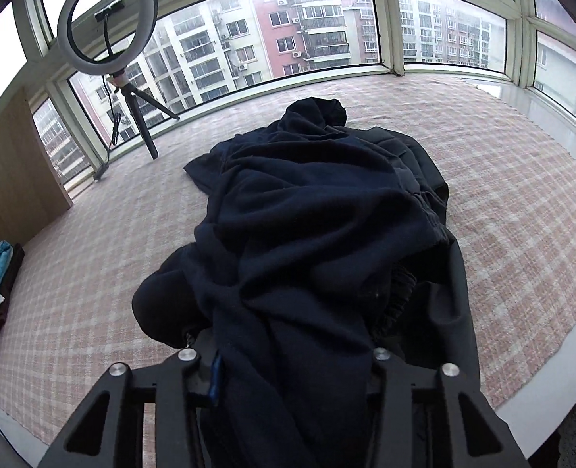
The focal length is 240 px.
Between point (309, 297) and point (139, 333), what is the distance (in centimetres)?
26.3

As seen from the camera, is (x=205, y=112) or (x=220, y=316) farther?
(x=205, y=112)

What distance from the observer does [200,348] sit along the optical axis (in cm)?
8.1

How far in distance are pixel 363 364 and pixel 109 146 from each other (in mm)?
803

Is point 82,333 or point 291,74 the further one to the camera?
point 291,74

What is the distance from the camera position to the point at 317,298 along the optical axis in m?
0.09

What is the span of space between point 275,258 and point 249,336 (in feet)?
0.10

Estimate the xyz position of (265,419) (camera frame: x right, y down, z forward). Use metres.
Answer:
(-0.007, 0.062, 0.064)

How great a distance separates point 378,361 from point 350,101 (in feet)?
1.69

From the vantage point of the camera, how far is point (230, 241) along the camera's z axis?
102mm

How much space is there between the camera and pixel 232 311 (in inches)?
3.42

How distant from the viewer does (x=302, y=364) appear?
0.08 m

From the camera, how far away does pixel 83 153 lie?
0.48 m

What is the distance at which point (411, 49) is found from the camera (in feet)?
1.62

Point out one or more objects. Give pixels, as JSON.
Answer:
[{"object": "dark garment", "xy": [311, 226]}]

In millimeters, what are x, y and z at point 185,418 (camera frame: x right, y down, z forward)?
(-25, 45, 44)

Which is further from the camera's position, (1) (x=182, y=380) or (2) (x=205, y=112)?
(2) (x=205, y=112)

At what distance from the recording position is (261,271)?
90 mm
